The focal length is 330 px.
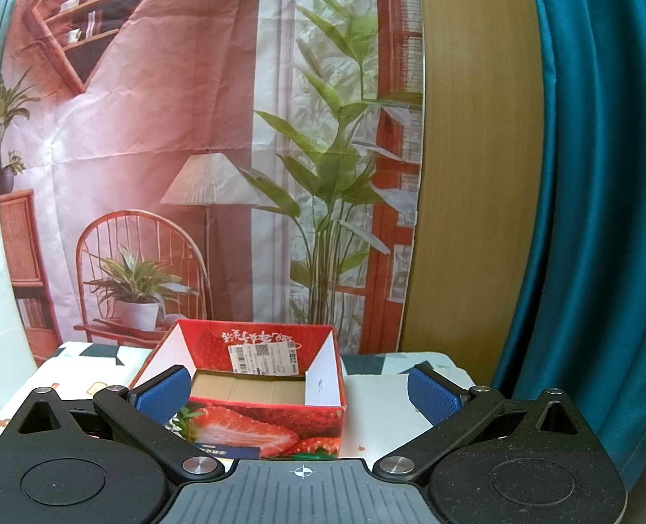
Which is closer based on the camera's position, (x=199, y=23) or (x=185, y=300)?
(x=199, y=23)

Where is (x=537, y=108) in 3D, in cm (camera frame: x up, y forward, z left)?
(41.3, 67.7, -56.7)

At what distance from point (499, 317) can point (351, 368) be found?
0.455 metres

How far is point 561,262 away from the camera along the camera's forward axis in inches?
18.85

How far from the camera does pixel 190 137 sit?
0.704 meters

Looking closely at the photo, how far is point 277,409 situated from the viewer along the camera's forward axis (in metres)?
0.402

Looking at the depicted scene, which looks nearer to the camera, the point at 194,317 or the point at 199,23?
the point at 199,23

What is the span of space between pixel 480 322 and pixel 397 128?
0.551 meters

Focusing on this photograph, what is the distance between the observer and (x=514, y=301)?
0.816 meters

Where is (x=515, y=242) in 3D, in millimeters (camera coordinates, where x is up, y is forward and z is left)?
(59, 775, -505)

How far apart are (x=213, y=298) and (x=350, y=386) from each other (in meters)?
0.418

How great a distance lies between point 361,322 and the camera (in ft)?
2.862

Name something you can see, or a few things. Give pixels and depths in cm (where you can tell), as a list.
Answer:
- white shipping label (264, 356): 63.3 cm
- red strawberry box (243, 397)
- wooden panel (468, 177): 74.2 cm
- printed backdrop (158, 155): 70.9 cm
- teal curtain (593, 199)

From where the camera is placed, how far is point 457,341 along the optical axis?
2.813 feet

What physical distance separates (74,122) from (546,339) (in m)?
1.187

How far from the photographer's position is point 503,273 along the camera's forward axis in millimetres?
800

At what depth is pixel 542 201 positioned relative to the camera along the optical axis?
23.41 inches
